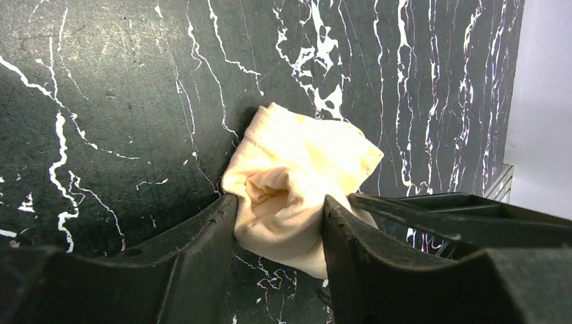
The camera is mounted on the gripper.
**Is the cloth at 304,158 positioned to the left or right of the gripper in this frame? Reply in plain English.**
Easy: right.

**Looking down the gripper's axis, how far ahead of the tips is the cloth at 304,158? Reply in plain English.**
Around 20 millimeters to go.

